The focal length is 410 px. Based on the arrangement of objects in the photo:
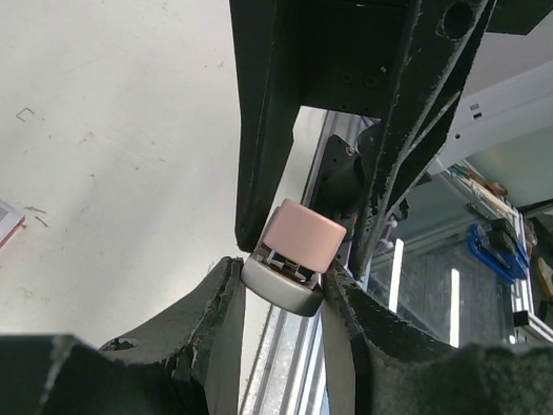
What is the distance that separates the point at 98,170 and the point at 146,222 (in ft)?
0.21

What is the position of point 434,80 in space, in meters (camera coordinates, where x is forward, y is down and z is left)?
(0.112, -0.035, -0.043)

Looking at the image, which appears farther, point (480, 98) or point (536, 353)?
point (480, 98)

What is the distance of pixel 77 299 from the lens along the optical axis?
0.32 metres

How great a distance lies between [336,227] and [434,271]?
0.59 m

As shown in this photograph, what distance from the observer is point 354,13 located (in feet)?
0.47

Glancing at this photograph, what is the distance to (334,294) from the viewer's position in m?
0.10

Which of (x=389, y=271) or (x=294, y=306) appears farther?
(x=389, y=271)

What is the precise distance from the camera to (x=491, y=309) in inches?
28.22

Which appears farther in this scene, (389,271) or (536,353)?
(389,271)

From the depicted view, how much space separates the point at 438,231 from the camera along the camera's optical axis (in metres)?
0.71

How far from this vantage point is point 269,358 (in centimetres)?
41.2

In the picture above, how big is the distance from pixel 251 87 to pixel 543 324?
852 mm

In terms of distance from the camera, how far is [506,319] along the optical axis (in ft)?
2.40

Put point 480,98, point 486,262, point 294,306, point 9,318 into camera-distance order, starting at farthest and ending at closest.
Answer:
1. point 486,262
2. point 480,98
3. point 9,318
4. point 294,306

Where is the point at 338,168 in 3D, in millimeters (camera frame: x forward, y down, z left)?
(578, -54, -86)

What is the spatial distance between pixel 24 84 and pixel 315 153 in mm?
350

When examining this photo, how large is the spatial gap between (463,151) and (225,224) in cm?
26.0

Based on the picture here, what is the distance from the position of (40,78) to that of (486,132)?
0.43 m

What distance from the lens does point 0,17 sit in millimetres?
374

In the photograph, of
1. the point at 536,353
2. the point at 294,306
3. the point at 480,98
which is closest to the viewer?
the point at 536,353

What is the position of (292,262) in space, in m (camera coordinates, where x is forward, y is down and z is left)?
(0.122, 0.016, -0.005)

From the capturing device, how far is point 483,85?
0.71 m
